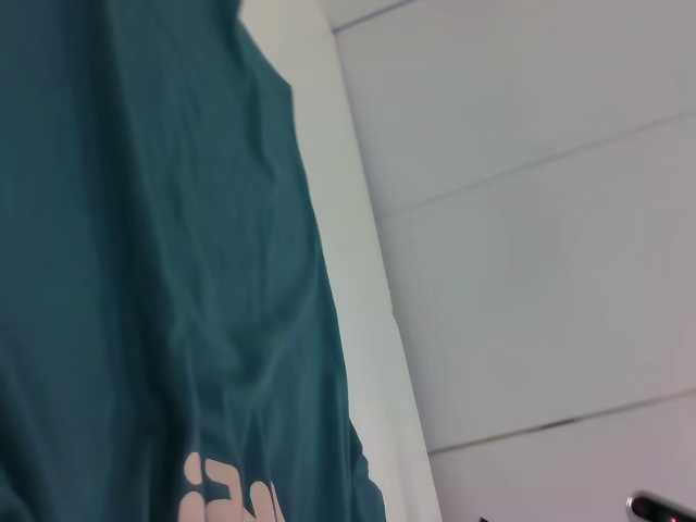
What's the camera depth reading for the spot at pixel column 434, row 426?
Options: 1537 millimetres | 954 millimetres
954 millimetres
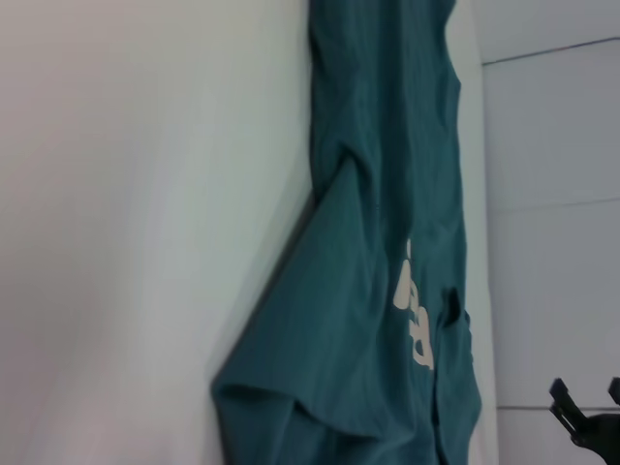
What's the camera depth reading for the spot at pixel column 105, row 40?
Options: 80 millimetres | 166 millimetres
166 millimetres
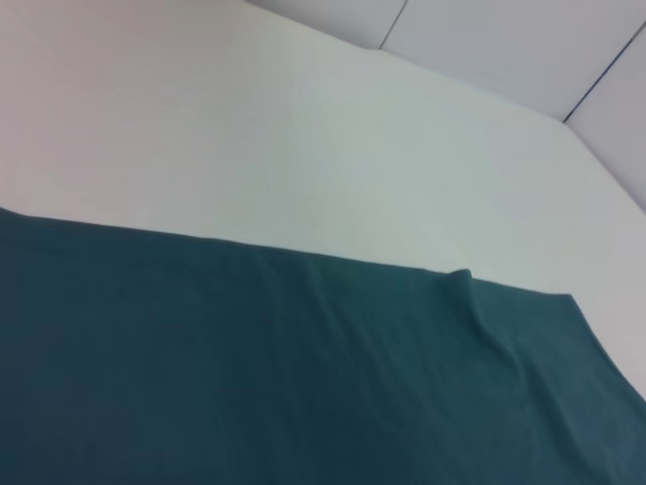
What's the camera depth reading for the spot at pixel column 415, row 465?
Options: 183 millimetres | 354 millimetres | 94 millimetres | 49 millimetres
354 millimetres
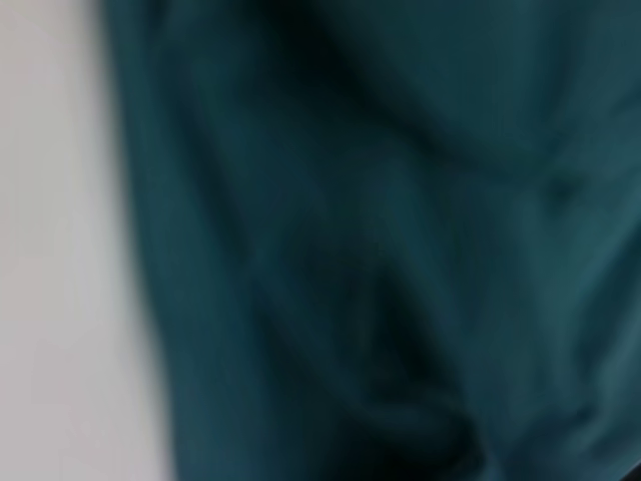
What's the camera depth reading for the spot at pixel column 80, row 119?
Options: 164 millimetres | 427 millimetres | 265 millimetres | 689 millimetres
164 millimetres
